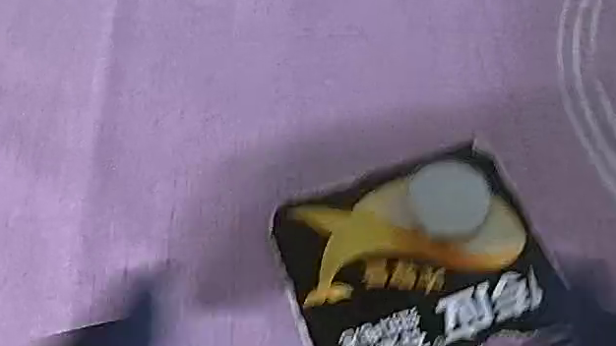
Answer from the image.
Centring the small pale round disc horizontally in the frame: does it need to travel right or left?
Left.
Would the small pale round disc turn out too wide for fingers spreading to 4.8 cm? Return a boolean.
False
